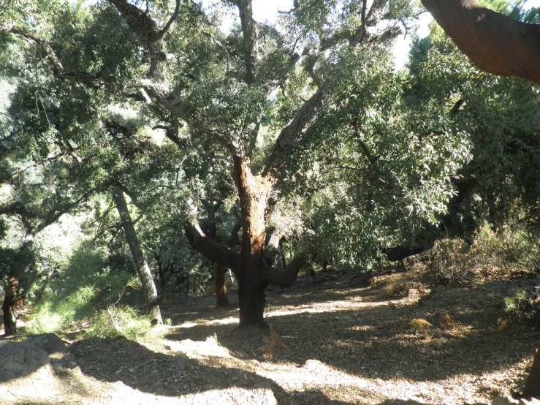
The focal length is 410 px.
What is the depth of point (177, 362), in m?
5.502
